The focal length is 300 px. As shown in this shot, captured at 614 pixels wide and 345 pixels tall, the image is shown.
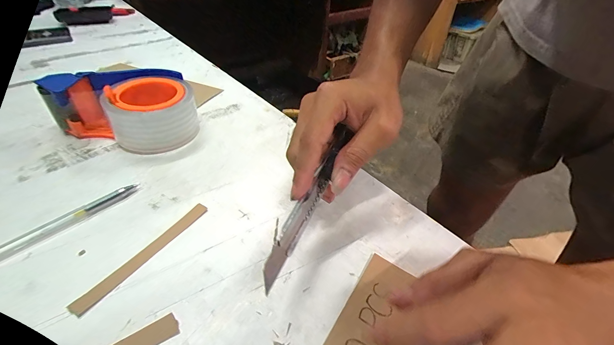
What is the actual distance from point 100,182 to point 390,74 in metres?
0.300

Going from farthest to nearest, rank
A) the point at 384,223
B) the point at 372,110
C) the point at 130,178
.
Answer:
the point at 130,178 → the point at 384,223 → the point at 372,110

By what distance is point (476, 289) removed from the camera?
152 millimetres

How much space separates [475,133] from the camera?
50.5 cm

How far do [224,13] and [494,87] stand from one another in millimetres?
997

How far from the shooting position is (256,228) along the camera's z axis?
26.7cm

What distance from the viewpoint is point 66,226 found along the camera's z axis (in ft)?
0.848

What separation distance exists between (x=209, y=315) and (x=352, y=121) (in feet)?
0.587

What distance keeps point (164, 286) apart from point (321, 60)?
133.7 cm

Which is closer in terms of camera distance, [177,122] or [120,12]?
[177,122]

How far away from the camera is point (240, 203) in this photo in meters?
0.287

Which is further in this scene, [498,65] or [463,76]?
[463,76]

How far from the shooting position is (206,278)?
9.03 inches

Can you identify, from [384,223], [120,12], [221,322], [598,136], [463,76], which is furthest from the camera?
[120,12]

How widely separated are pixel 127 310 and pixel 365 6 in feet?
5.284

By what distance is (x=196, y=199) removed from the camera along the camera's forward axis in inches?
11.37

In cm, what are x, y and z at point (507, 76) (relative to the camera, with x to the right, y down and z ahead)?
(28.0, -13.4, 42.7)

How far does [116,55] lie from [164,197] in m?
0.461

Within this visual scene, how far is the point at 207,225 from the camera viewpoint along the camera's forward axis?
0.874 feet

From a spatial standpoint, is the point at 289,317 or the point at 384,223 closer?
the point at 289,317

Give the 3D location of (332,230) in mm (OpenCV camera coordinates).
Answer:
(23, 52, 269)

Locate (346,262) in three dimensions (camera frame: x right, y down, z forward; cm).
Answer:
(3.1, 7.2, 24.4)

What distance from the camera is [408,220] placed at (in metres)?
0.280
